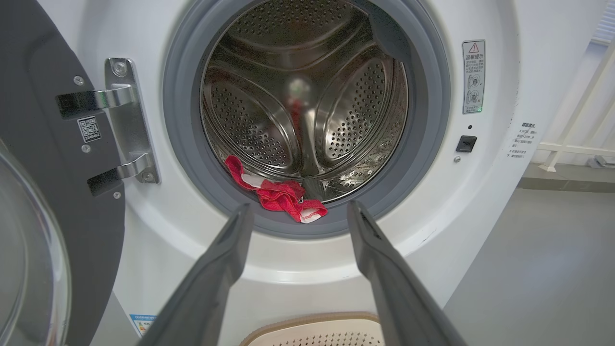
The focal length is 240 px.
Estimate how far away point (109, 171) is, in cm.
22.1
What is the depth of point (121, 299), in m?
0.335
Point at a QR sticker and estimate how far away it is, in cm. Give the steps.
Location: (88, 126)
Opposite edges: (85, 118), (93, 140)
Apparent size = sqrt((93 - 85)^2 + (140 - 118)^2) = 23 px
Actual size ≈ 1.9 cm
Depth = focal length * actual size / apparent size = 240 * 1.9 / 23 = 19.8 cm
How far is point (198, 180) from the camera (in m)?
0.276
